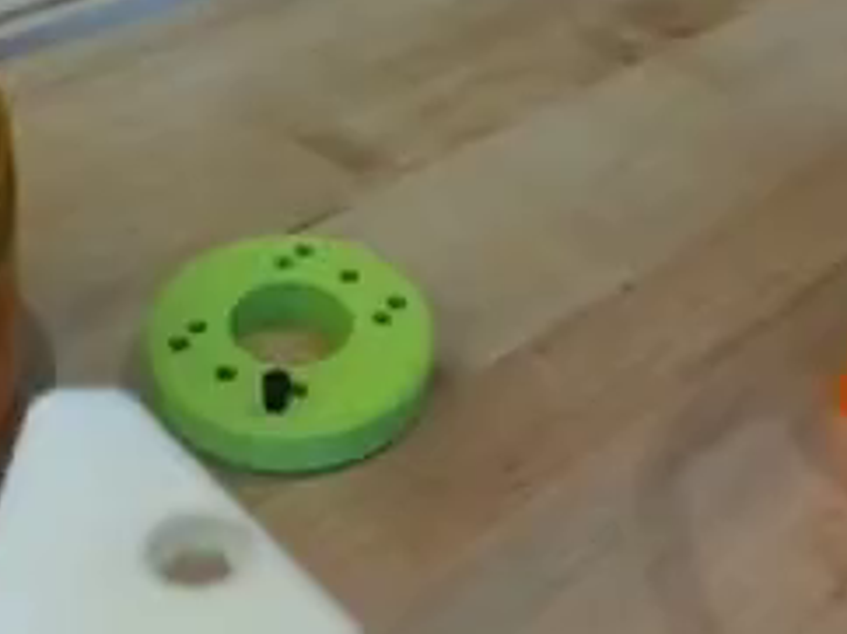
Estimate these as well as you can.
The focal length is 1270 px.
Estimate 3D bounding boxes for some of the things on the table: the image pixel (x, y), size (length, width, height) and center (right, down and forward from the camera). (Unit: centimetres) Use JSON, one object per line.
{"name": "green round disc", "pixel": [285, 352], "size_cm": [8.4, 8.1, 2.8], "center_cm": [-4.0, 1.1, 38.5]}

